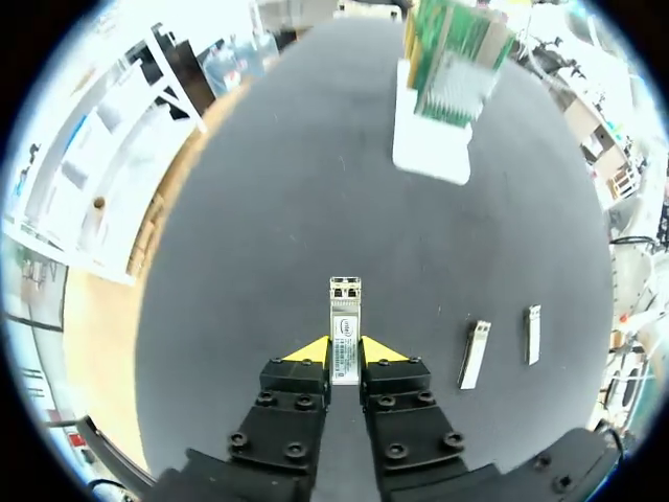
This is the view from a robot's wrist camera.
1. Depth estimate for the spot at <187, 377>, please. No need to be exact.
about 14cm
2. Depth estimate for the spot at <470, 117>, please. No need to be exact.
about 14cm
3. Depth estimate for the spot at <192, 151>, please. No need to be exact.
about 111cm
